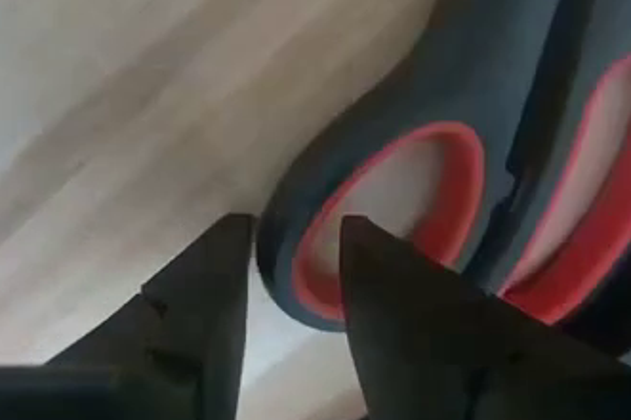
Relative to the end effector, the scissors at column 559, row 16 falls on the right.
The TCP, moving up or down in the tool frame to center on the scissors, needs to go 4.0 cm up.
